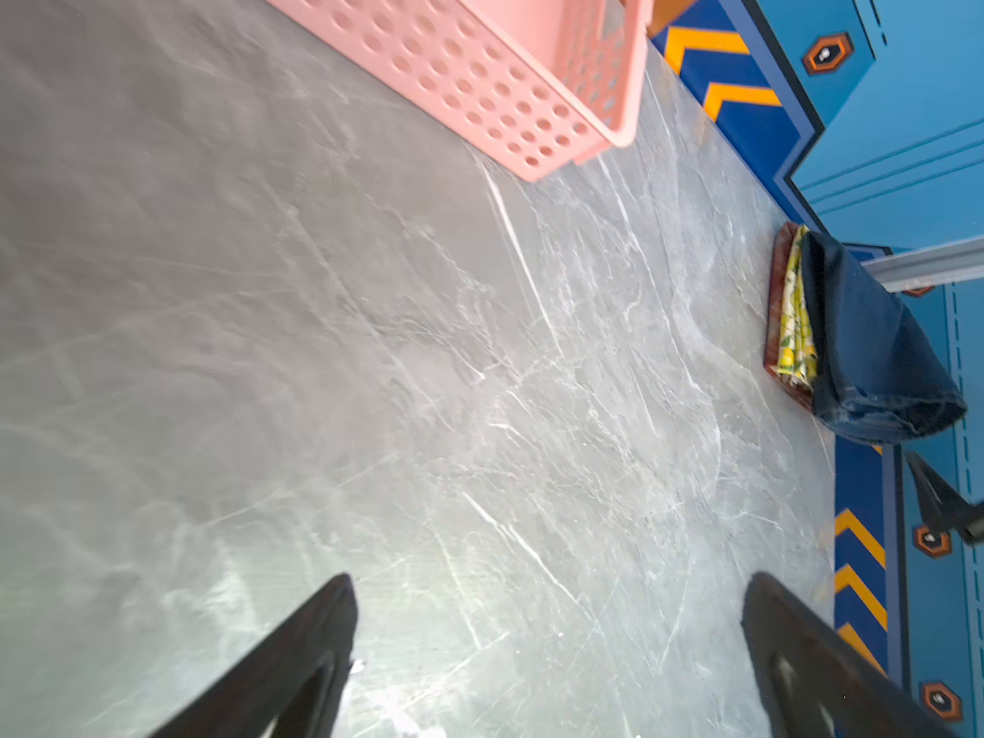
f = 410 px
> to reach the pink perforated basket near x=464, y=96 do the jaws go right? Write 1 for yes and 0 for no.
0
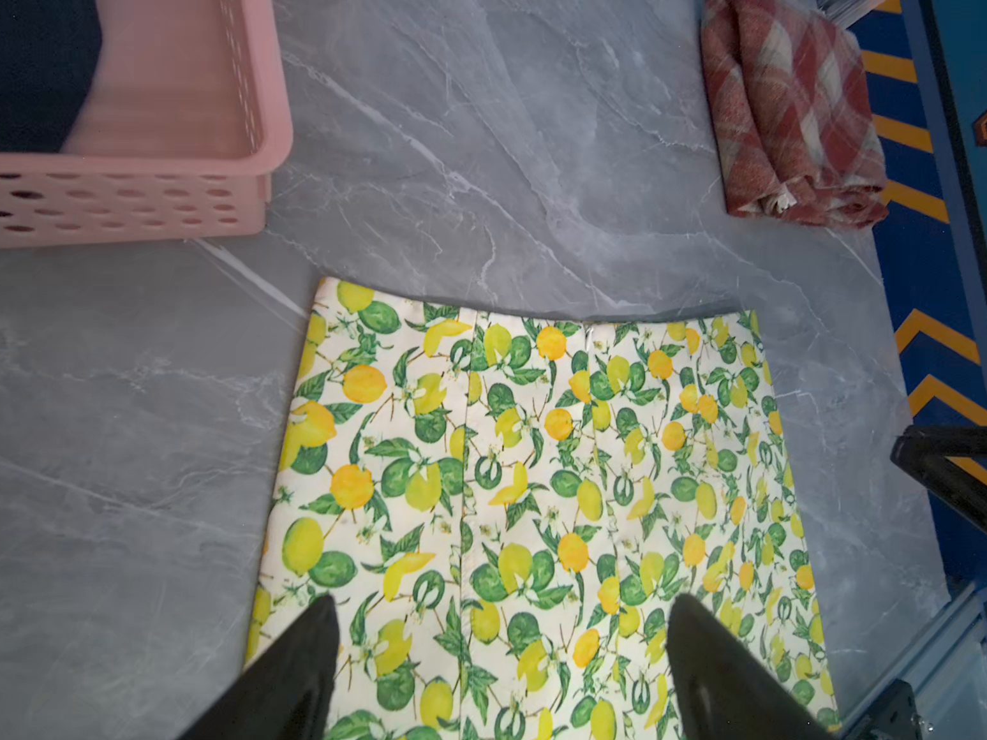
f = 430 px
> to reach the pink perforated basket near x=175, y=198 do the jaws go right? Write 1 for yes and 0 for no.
0
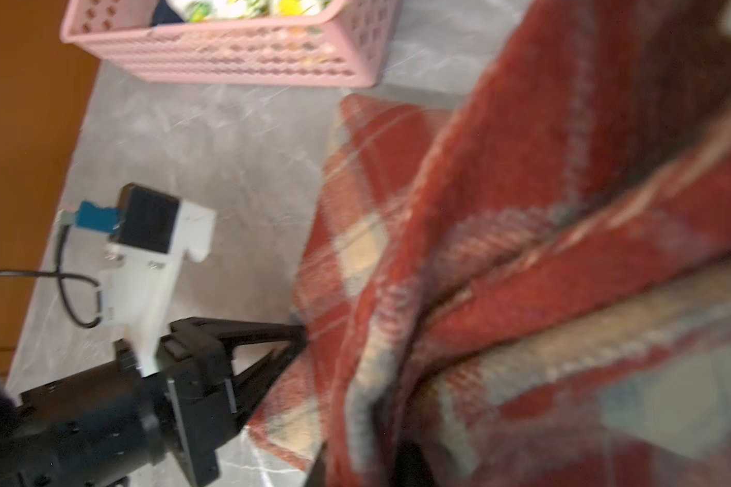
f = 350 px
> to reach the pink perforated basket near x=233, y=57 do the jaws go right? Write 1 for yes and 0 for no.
0
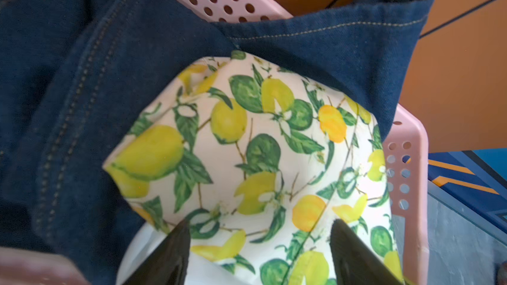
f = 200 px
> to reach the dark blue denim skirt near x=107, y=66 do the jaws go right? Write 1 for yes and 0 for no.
0
